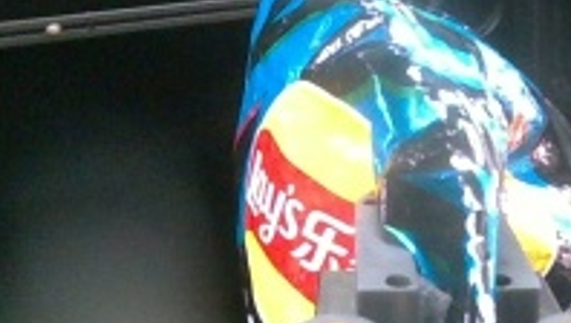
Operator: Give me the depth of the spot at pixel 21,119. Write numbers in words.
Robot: Four feet.
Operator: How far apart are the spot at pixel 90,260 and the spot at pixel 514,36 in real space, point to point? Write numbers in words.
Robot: Four feet.
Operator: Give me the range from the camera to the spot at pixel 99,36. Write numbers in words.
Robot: Four feet.
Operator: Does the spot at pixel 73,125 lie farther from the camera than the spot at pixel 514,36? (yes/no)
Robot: No.
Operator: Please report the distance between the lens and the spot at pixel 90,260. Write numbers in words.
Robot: Four feet.
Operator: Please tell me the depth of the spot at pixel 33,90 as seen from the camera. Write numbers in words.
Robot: Four feet.
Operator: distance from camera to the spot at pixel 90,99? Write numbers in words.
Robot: Four feet.
